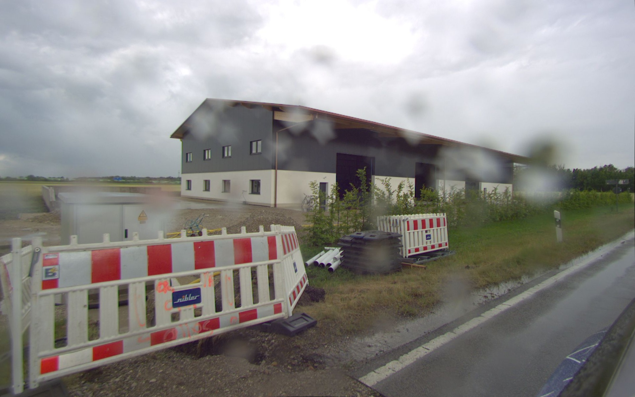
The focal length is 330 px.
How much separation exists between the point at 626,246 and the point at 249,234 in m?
11.2

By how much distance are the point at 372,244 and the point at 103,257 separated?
5.92m

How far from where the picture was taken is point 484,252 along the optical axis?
29.1 feet

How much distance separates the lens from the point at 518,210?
1898 centimetres

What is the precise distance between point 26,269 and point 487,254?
12370 mm

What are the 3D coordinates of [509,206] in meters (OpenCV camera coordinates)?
(10.88, 0.63, 18.19)

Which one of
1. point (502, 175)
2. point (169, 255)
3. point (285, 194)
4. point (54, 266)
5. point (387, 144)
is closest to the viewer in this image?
point (54, 266)

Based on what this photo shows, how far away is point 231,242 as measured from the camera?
11756 millimetres

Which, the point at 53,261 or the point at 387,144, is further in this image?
the point at 387,144

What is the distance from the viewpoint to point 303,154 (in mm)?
29301

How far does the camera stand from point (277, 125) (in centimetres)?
2749

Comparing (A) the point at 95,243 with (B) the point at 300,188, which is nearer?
(A) the point at 95,243

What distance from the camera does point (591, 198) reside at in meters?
31.8

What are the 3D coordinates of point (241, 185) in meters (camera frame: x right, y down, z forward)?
(-6.85, -0.83, 31.21)

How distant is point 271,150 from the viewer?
2721 centimetres

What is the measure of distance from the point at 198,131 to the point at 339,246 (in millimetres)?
34927

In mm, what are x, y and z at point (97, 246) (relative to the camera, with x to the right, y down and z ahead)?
(-4708, 1096, 7167)

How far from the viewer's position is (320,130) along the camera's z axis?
1205 inches

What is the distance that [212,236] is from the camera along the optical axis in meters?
12.4

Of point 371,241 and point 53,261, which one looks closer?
point 371,241

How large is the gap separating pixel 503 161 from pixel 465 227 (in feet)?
182

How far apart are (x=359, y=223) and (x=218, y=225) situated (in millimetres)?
7715

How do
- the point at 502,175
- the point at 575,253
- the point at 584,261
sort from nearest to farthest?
the point at 584,261 → the point at 575,253 → the point at 502,175
